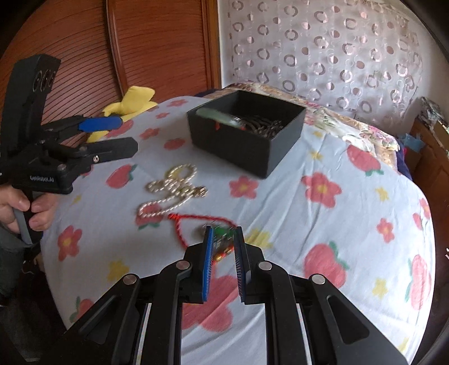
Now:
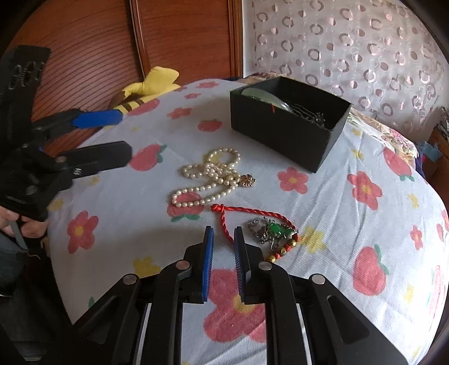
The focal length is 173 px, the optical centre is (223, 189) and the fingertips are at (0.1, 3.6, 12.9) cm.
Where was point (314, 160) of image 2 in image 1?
[262, 168]
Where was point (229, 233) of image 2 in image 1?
[182, 238]
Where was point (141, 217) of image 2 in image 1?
[114, 227]
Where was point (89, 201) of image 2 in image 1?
[73, 217]
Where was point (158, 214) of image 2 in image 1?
[127, 225]
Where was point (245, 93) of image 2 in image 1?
[198, 112]
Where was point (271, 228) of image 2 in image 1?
[217, 232]
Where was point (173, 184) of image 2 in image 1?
[140, 199]
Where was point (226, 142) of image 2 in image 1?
[186, 158]
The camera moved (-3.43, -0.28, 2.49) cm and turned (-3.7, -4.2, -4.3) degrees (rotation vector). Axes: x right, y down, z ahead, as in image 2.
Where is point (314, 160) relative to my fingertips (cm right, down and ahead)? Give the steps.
Same point in image 1: (262, 168)
Lens distortion: too large to triangulate
Depth by eye ≈ 15.8 cm
Right of the camera ≈ 9.3 cm
Down from the camera ≈ -3.0 cm
Offset = (right, down, depth) - fingertips = (9.3, -3.0, 15.8) - (0.1, 3.6, 12.9) = (9.2, -6.6, 2.9) cm
Is that point where the fingertips would close? no
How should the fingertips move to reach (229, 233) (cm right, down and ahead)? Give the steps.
Same point in image 1: (182, 238)
Lens distortion: small
With the camera's turn undone = (182, 238) rotated by (3.7, 4.2, 4.3) degrees = (193, 223)
Shift in x = 193 - 229 = -36 px
Pixels from centre = 193 - 223 = -30 px
Depth = (focal length · move right - pixels from centre · move ahead) / shift = (173 · (-3.43) - (-30) · 2.49) / (-36) = (-593.39 - (-74.7)) / (-36) = -518.69 / (-36) = 14.4 cm
Right of the camera = (x - centre x) · depth / focal length = (229 - 223) · 14.4 / 173 = 0.5 cm
Down from the camera = (y - centre y) · depth / focal length = (233 - 189) · 14.4 / 173 = 3.7 cm
Offset = (right, down, depth) - fingertips = (0.5, 3.7, 14.4) - (0.1, 3.6, 12.9) = (0.4, 0.1, 1.5) cm
Is that point where the fingertips would close? maybe
